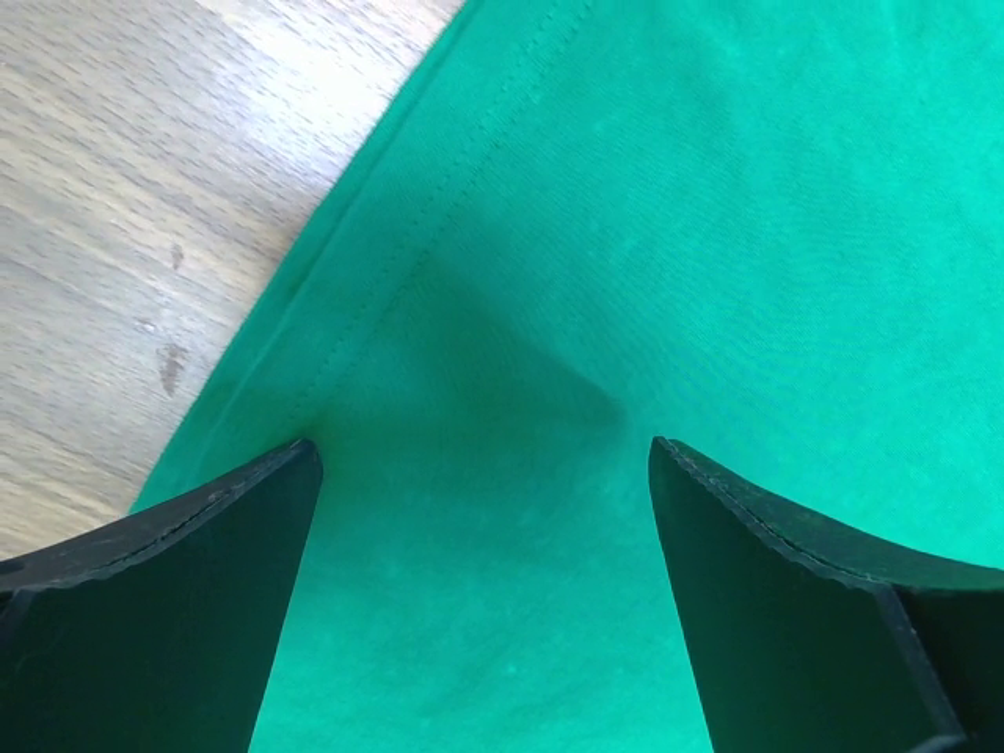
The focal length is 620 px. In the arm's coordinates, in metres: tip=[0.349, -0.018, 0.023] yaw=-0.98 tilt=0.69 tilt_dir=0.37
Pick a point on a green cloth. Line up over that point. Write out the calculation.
Green cloth: pixel (706, 223)
Where the gripper would land: (476, 439)
Error right in the image ≈ 0.059 m
Error up in the image ≈ 0.054 m
Image right, in the arm's axes = (cos(yaw), sin(yaw)) = (cos(-0.98), sin(-0.98)) = (0.557, -0.830)
Image up, in the arm's axes = (-sin(yaw), cos(yaw)) = (0.830, 0.557)
Move = error right × image right + error up × image up = 0.059 × (0.557, -0.830) + 0.054 × (0.830, 0.557) = (0.078, -0.019) m
New position = tip + move = (0.349, -0.018) + (0.078, -0.019) = (0.427, -0.037) m
Length of the move = √(0.078² + (-0.019)²) = 0.080 m
Lined up before the move (within 0.02 m)? 0.080 ≥ 0.02, so no
